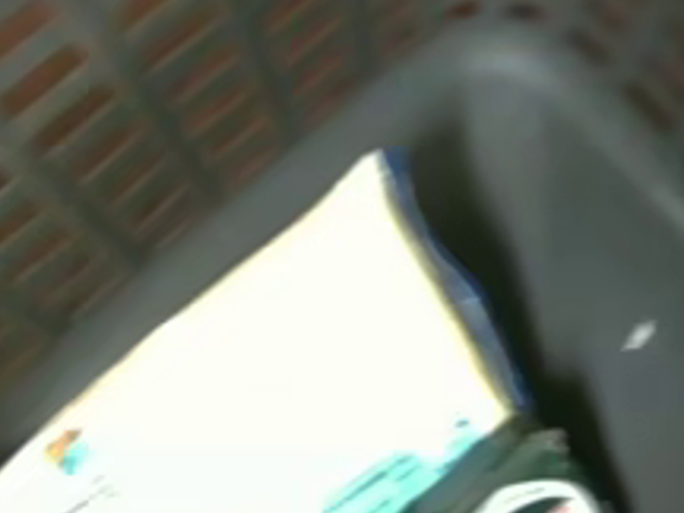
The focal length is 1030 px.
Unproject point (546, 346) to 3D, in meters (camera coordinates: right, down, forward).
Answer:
(0.079, 0.035, 0.387)

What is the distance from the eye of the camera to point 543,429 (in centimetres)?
37.9

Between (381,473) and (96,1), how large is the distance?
176mm

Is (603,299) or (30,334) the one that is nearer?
(30,334)

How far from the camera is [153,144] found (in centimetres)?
31.8

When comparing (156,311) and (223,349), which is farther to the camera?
(156,311)

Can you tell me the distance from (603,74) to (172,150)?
0.551 ft

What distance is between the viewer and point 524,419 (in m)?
0.36

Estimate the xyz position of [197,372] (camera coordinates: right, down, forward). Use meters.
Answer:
(-0.045, 0.038, 0.342)

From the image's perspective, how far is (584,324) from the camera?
0.39 meters

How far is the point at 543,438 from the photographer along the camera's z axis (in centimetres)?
34.3

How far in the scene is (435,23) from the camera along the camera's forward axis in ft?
1.27

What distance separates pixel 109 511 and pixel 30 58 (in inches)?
6.05

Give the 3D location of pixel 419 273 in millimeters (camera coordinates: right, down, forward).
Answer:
(27, 6, 343)

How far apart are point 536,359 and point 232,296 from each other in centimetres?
12.0

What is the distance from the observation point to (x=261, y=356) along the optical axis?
34.2cm

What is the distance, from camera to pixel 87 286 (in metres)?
0.36

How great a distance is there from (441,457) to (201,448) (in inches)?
3.12

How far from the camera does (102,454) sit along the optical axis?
0.34 meters

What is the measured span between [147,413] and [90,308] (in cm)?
5.1
